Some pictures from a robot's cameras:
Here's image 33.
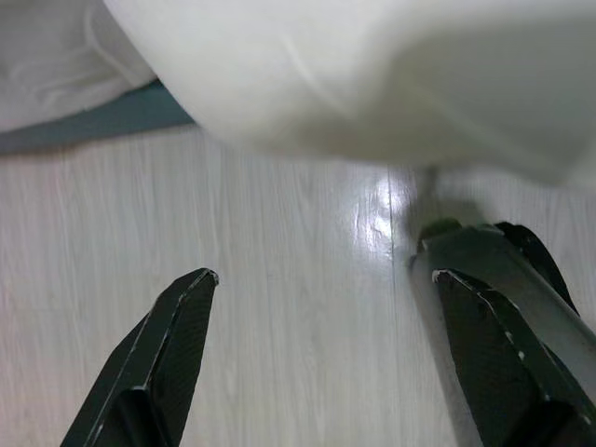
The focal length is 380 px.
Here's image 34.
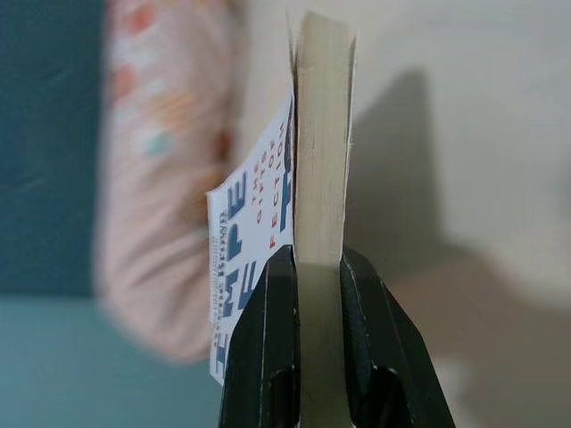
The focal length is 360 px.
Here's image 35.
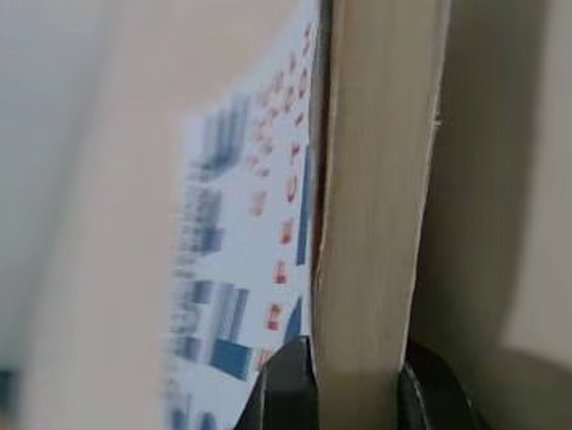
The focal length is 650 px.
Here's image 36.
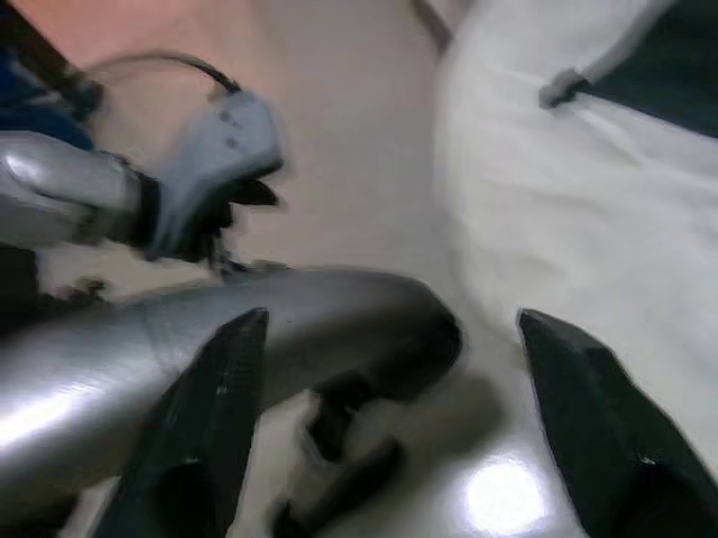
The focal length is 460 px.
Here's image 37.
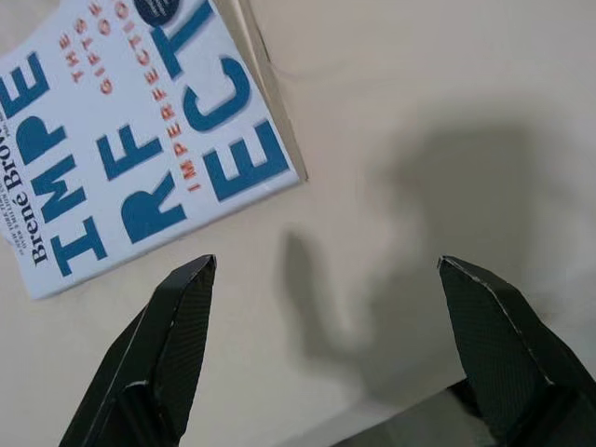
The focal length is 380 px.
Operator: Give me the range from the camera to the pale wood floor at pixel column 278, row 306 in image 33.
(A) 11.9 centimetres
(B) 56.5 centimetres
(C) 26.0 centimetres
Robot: (B) 56.5 centimetres
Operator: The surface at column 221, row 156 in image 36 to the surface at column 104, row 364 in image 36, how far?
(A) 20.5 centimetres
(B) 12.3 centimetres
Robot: (B) 12.3 centimetres
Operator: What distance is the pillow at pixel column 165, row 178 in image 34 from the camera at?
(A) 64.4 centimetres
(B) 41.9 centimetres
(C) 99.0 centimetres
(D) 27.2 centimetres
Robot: (B) 41.9 centimetres
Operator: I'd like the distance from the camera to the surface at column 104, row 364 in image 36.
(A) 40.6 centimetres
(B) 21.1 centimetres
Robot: (B) 21.1 centimetres
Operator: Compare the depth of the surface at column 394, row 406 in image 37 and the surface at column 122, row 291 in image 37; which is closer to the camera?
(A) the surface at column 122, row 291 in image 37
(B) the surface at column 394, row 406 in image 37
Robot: (B) the surface at column 394, row 406 in image 37
